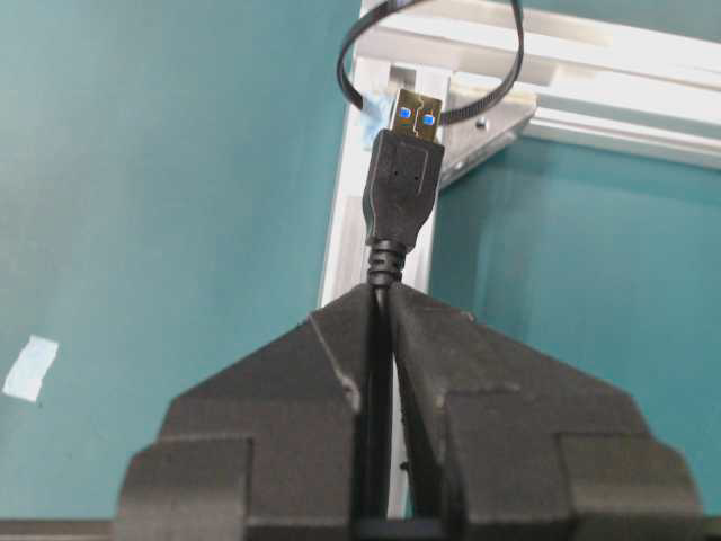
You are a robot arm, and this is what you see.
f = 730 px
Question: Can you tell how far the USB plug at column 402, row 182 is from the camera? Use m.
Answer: Roughly 0.161 metres.

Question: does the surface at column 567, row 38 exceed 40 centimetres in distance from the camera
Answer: No.

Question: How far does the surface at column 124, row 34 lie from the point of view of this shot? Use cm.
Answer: Roughly 25.1 centimetres.

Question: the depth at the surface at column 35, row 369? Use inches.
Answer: Roughly 8.4 inches.

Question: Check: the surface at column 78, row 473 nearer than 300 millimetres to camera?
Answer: Yes.

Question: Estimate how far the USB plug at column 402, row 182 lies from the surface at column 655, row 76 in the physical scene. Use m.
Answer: Roughly 0.120 metres.

